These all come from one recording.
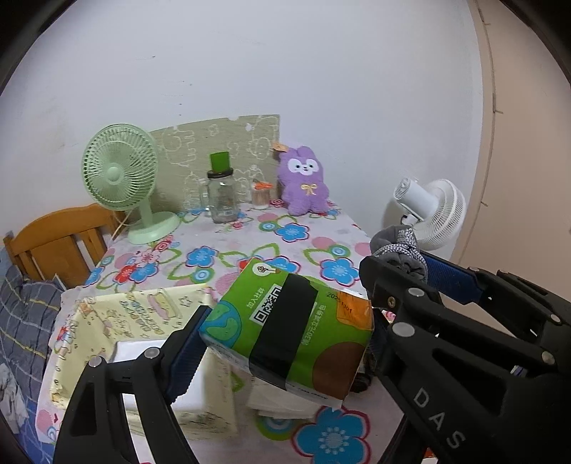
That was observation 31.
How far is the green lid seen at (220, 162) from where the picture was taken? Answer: Estimated at 50.9 centimeters.
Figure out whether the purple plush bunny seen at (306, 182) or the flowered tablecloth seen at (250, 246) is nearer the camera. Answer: Looks like the flowered tablecloth.
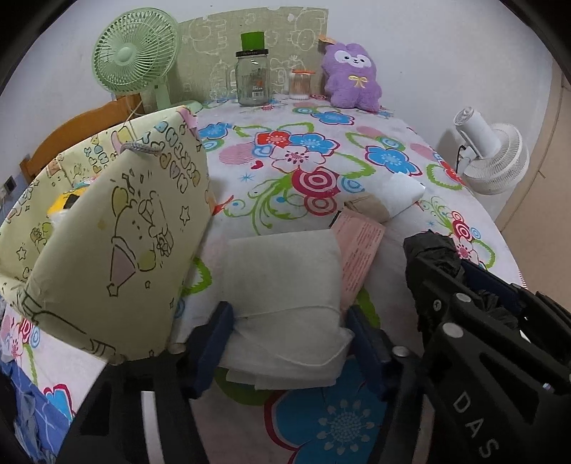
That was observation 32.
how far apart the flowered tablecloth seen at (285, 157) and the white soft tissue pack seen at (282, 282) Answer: Just about 18.8 centimeters.
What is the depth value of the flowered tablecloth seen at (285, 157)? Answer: The flowered tablecloth seen at (285, 157) sits about 25.0 centimeters away.
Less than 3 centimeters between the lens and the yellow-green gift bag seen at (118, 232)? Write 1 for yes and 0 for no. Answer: 0
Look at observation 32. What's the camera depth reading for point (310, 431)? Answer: 8.7 centimeters or so.
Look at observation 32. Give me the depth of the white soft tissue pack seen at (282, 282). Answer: It's roughly 11.3 centimeters from the lens.
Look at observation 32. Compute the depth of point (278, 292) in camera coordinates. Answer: It's about 11.0 centimeters away.
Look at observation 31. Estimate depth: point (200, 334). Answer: Roughly 9.1 centimeters from the viewpoint.
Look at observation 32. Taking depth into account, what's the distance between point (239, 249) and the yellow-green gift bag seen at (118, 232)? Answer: roughly 7.4 centimeters
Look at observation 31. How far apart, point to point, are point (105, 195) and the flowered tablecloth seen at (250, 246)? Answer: The distance is about 38.3 centimeters.
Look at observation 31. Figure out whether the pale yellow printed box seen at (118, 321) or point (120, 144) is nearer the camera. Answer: The pale yellow printed box seen at (118, 321) is in front.
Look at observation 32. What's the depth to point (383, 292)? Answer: I'd estimate 13.9 centimeters.
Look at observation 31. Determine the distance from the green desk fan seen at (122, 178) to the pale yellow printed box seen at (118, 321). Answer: Estimated: 32.3 centimeters.
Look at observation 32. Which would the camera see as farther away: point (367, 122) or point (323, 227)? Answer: That would be point (367, 122).
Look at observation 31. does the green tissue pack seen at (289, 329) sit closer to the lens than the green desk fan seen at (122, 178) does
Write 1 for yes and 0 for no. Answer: 1
